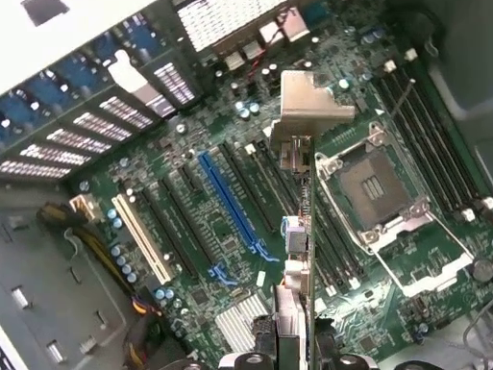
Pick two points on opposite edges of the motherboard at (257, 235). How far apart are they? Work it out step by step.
Real size ≈ 30.9 cm
Edge pixels: (153, 300), (449, 117)
Apparent size = √((449 − 153)² + (300 − 117)²) = 348 px
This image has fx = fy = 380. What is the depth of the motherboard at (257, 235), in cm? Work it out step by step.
Distance = focal length × real size / apparent size = 380 × 30.9 / 348 = 33.7 cm
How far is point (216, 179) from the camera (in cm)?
32.6
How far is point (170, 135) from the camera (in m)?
0.333
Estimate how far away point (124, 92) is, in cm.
24.2
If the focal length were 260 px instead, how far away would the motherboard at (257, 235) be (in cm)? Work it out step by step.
Distance = focal length × real size / apparent size = 260 × 30.9 / 348 = 23.1 cm
